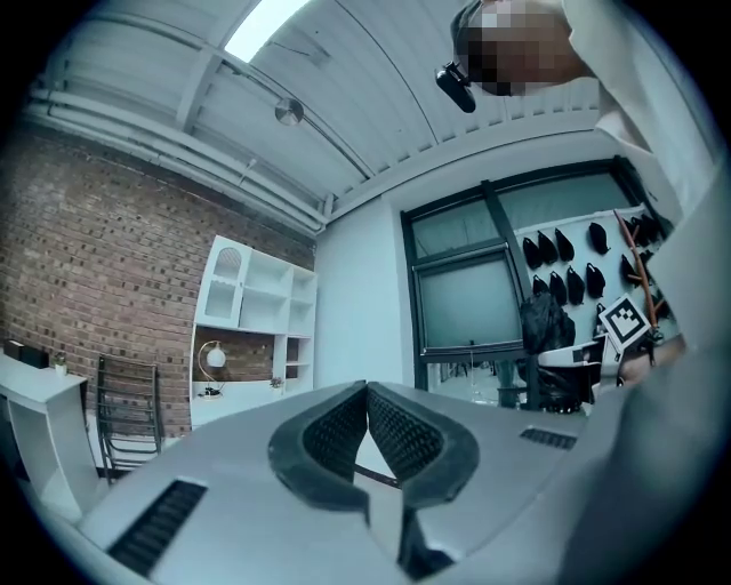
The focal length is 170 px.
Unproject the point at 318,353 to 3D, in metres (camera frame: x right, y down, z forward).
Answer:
(-0.524, 0.665, 1.781)

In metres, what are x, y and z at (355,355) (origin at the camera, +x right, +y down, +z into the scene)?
(-0.094, 0.568, 1.490)

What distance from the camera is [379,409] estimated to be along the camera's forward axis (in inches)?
3.46

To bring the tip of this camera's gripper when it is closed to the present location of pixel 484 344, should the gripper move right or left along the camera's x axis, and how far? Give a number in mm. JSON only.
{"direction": "right", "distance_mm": 948}

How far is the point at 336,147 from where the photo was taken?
4.811 ft

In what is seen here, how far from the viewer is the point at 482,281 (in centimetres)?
134.3

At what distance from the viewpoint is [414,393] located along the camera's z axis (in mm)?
87

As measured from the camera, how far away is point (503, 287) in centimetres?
122.2

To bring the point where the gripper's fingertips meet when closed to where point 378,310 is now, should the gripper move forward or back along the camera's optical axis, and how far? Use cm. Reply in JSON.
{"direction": "forward", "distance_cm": 137.6}

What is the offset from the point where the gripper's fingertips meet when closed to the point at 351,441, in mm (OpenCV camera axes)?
(-17, 32, -30)

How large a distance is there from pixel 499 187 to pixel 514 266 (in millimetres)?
921

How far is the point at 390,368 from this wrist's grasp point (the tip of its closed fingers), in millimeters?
1295

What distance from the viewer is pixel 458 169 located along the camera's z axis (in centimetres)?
134.6

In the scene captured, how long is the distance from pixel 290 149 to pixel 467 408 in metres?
2.21

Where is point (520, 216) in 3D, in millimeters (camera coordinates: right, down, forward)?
(1476, -731, 1247)

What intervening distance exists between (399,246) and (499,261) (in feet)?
3.09

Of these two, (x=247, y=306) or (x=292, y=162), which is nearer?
(x=247, y=306)

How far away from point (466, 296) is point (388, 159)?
1.65m

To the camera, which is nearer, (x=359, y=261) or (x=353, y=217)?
(x=359, y=261)

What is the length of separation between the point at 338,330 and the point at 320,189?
176.8 cm

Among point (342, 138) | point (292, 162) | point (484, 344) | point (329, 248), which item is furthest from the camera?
point (329, 248)

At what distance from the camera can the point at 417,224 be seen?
2001mm

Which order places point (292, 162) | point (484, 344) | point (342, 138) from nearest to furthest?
point (484, 344) → point (342, 138) → point (292, 162)

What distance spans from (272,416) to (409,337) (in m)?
1.47

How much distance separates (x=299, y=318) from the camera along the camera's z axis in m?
1.82

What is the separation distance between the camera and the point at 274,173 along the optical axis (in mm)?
1633

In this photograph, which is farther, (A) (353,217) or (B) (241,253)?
(A) (353,217)
